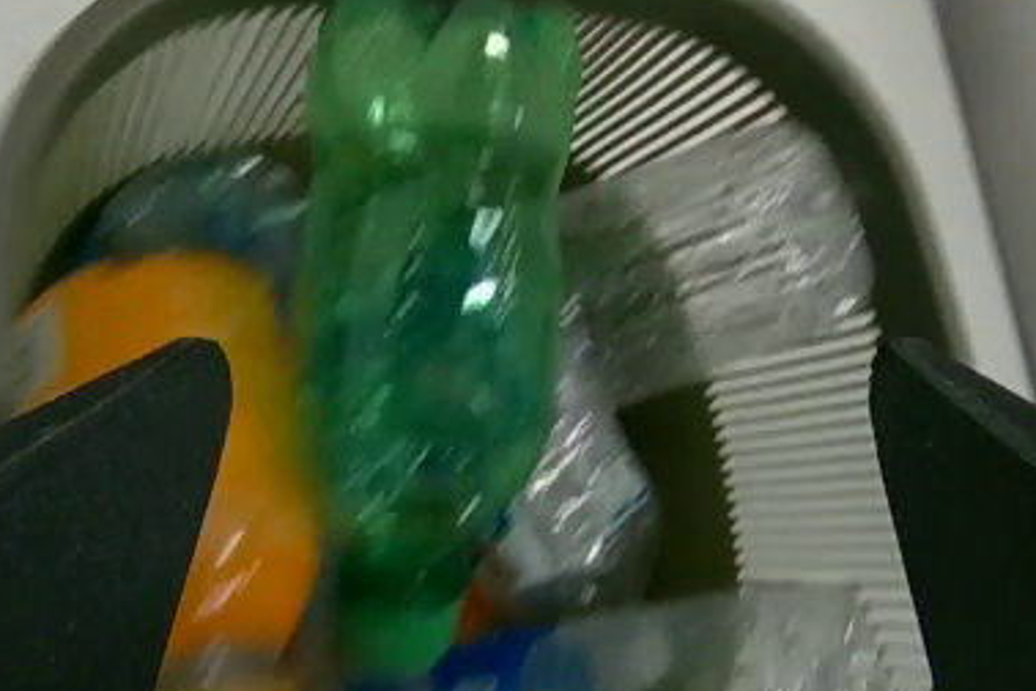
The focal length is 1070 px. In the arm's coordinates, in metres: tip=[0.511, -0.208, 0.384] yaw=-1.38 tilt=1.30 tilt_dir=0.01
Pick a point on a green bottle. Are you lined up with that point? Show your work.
Green bottle: pixel (423, 396)
Spot straight below the gripper: (345, 441)
Error right in the image ≈ 0.013 m
Error up in the image ≈ 0.009 m
Image right, in the arm's axes = (cos(yaw), sin(yaw)) = (cos(-1.38), sin(-1.38)) = (0.190, -0.982)
Image up, in the arm's axes = (-sin(yaw), cos(yaw)) = (0.982, 0.190)
Move = error right * image right + error up * image up = 0.013 * (0.190, -0.982) + 0.009 * (0.982, 0.190) = (0.011, -0.011) m
Goal = tip + move = (0.511, -0.208) + (0.011, -0.011) = (0.522, -0.219) m
Length of the move = sqrt(0.011^2 + (-0.011)^2) = 0.016 m
Lined up (within 0.02 m)? 0.016 < 0.02, so yes
